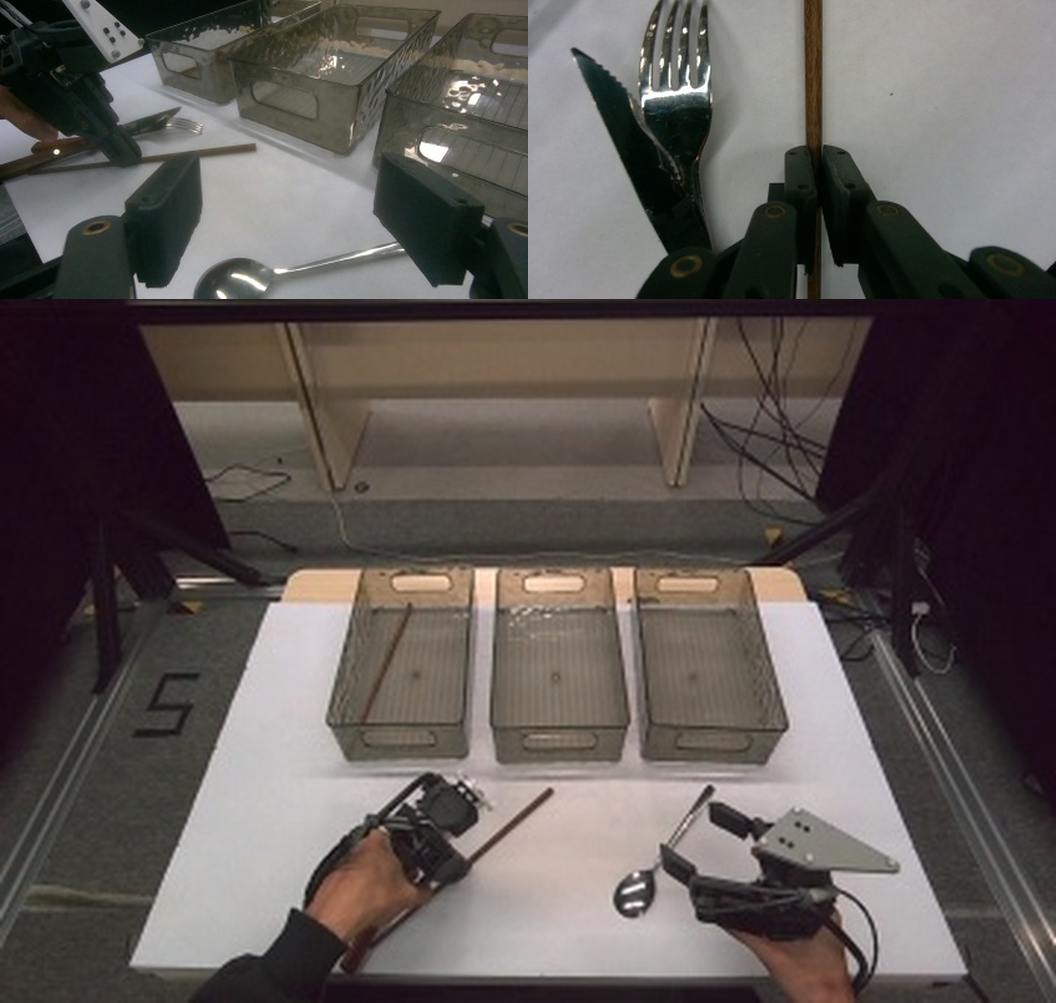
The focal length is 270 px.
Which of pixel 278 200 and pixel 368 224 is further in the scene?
pixel 278 200

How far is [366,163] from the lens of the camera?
258 mm

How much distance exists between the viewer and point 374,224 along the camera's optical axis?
0.207 meters

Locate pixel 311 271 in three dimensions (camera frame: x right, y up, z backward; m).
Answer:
(0.033, -0.084, -0.184)

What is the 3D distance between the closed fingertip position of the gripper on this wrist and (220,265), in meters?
0.114

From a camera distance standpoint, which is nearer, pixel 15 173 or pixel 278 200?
pixel 278 200

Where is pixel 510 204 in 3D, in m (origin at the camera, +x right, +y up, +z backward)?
(0.167, -0.037, -0.182)

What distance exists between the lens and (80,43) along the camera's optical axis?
0.204 m

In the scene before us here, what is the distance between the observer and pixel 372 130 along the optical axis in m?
0.296

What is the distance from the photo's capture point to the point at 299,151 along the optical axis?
28.3 centimetres

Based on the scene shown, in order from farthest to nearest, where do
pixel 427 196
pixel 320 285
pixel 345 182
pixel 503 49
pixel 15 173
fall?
pixel 503 49
pixel 15 173
pixel 345 182
pixel 320 285
pixel 427 196

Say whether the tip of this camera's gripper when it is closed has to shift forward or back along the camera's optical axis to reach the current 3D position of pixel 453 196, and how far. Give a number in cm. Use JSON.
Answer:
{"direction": "back", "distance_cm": 4.1}

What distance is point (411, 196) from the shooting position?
8.2 centimetres

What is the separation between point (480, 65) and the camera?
364mm

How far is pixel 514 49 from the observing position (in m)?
0.335

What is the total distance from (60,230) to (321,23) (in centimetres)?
43.3

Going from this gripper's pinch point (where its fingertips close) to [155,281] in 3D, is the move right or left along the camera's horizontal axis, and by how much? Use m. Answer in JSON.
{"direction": "left", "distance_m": 0.036}

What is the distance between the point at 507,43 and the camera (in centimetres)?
33.7

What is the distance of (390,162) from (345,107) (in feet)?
0.503

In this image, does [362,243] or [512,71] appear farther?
[512,71]

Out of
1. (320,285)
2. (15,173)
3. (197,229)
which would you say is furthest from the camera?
(15,173)

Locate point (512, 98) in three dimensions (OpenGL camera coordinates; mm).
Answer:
(293, 60, -317)

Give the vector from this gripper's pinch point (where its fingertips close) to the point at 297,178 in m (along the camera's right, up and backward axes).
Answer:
(0.024, -0.021, -0.140)

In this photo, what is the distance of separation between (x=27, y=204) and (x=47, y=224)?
48mm

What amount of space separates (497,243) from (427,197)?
18 mm

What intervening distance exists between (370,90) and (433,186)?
0.620ft

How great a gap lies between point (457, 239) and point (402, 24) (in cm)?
42.1
